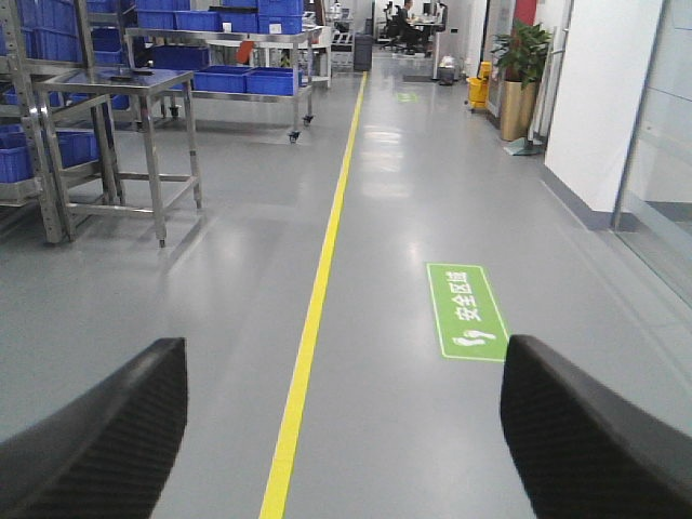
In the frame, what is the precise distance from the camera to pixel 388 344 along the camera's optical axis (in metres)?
1.974

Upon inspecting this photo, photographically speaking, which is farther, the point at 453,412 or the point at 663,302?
the point at 663,302

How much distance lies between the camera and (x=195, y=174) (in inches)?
122.21

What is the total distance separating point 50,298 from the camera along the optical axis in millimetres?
2194

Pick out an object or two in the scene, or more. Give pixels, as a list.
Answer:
- potted plant [519, 81]

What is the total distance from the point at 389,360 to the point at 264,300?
0.631 metres

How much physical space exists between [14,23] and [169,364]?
269.9 centimetres

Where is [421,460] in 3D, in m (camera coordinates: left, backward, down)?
(-0.204, -1.482, 0.600)

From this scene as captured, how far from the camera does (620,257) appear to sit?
2757 millimetres

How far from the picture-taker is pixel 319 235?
9.432 feet

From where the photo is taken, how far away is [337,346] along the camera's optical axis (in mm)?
1948

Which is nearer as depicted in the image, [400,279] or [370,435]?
[370,435]

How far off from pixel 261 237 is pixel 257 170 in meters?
1.240

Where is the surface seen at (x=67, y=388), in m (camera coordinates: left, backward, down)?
(0.880, -1.699, 0.462)

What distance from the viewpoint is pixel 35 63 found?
2504mm

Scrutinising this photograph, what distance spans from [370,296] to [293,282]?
0.353m

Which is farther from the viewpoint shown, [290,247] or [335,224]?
[335,224]

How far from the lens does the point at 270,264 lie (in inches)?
100.30
